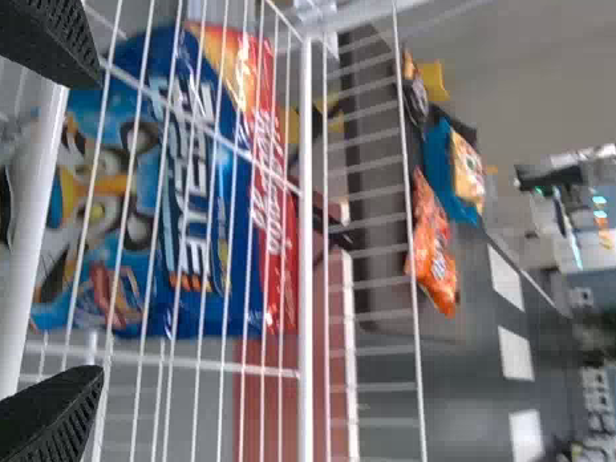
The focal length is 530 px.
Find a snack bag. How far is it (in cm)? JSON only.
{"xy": [434, 264], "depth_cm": 121.8}
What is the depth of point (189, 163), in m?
0.418
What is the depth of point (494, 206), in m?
5.840
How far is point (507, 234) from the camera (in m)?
5.982
